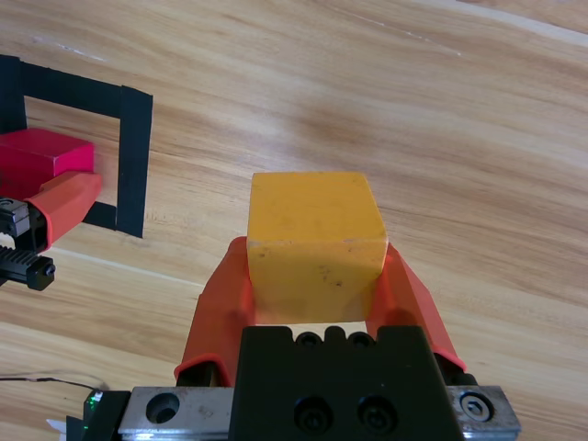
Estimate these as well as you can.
what is distance of the spot at pixel (x=346, y=97) to the camera
Measure in centimetres. Tell me briefly.

Approximately 21.0 cm.

Who's closer to the camera, the spot at pixel (x=559, y=412) or the spot at pixel (x=523, y=96)? Tell me briefly.

The spot at pixel (x=523, y=96) is closer.

Which lies at the greater depth: the spot at pixel (x=468, y=124) or the spot at pixel (x=366, y=188)? Tell me briefly.

That would be the spot at pixel (x=468, y=124).

How far off is the spot at pixel (x=308, y=356) from whoever took this picture in centimetres? Tell me briefly.

7.5 cm or so.

distance camera the spot at pixel (x=411, y=166)
Measure in centimetres. Tell me briefly.

22.5 cm or so.

